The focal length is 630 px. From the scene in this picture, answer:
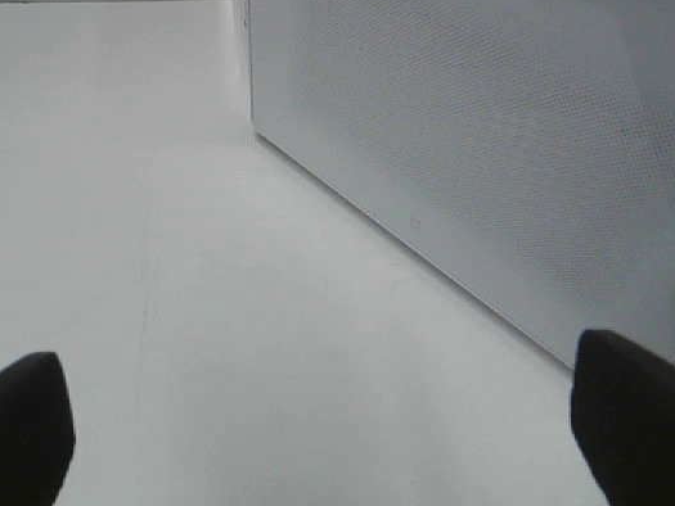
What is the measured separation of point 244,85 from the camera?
0.59 meters

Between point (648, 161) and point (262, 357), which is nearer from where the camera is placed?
point (648, 161)

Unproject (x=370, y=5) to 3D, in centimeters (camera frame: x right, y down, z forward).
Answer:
(1.9, -14.5, 36.8)

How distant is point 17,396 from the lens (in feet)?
0.33

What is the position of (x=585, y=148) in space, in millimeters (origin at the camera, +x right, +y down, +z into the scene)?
(122, -52, 315)

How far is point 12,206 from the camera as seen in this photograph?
0.47 metres

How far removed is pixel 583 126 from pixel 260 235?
245mm

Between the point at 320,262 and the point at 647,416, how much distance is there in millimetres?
366

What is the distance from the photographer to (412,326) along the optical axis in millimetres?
431

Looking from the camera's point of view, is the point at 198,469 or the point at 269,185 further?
the point at 269,185

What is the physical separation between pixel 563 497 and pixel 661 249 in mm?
152

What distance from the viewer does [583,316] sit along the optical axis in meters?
0.38

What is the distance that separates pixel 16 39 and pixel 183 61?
0.16 m

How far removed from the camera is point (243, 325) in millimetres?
421

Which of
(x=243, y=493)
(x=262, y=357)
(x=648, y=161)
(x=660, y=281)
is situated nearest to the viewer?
(x=648, y=161)

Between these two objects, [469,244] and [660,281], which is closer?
[660,281]

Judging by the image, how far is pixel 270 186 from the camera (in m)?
0.51

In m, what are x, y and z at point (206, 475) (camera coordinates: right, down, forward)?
(-0.073, 0.124, 0.358)

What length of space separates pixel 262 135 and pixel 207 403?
0.802ft

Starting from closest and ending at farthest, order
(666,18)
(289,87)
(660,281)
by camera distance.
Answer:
1. (666,18)
2. (660,281)
3. (289,87)

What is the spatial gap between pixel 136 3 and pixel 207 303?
0.40m

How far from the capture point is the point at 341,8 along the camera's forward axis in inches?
15.24

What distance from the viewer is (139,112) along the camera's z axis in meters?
0.55
